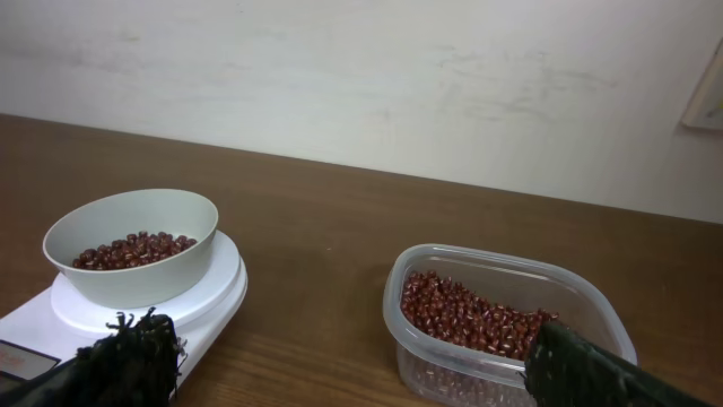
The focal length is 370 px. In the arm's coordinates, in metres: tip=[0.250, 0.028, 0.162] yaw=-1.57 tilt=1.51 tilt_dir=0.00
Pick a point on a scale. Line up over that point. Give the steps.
Scale: pixel (209, 296)
Spot straight below the gripper: below the image
Offset right in the image ~ -0.111 m
Offset up in the image ~ 0.155 m
Image right, in the arm's axes = (cos(yaw), sin(yaw)) = (cos(-1.57), sin(-1.57)) = (0.001, -1.000)
Image up, in the arm's axes = (-sin(yaw), cos(yaw)) = (1.000, 0.001)
Move = offset right * image right + offset up * image up = -0.111 * (0.001, -1.000) + 0.155 * (1.000, 0.001) = (0.155, 0.111) m
Target = tip + move = (0.250, 0.028) + (0.155, 0.111) = (0.405, 0.139) m
Length of the move = sqrt(0.155**2 + 0.111**2) = 0.191 m
Already lined up (within 0.02 m)? 0.191 >= 0.02, so no
